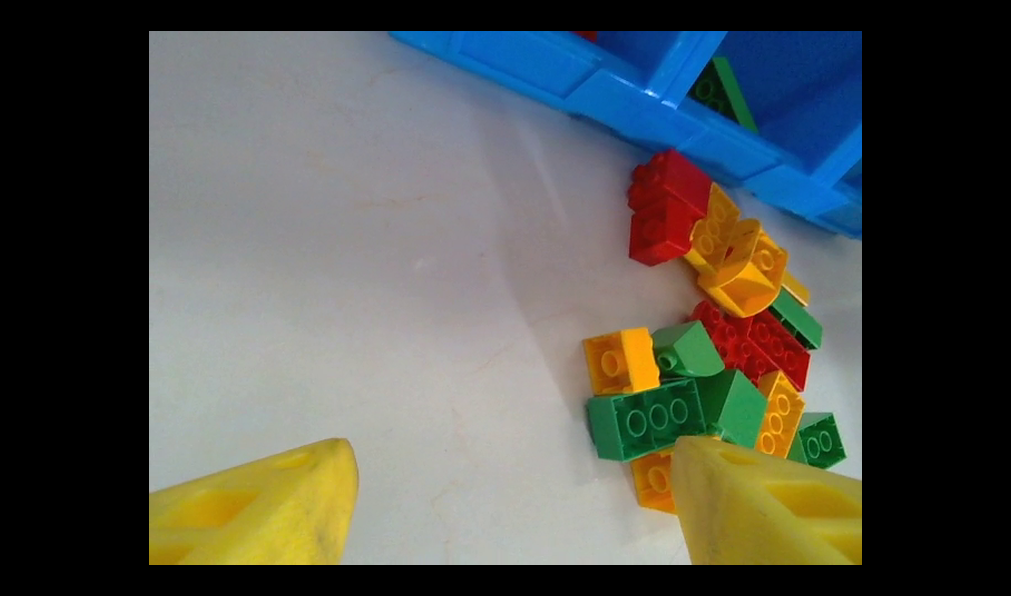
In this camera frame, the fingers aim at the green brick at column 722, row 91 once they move up.
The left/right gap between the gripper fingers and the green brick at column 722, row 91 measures 15.6cm right.
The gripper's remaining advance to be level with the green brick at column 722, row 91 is 28.8cm.
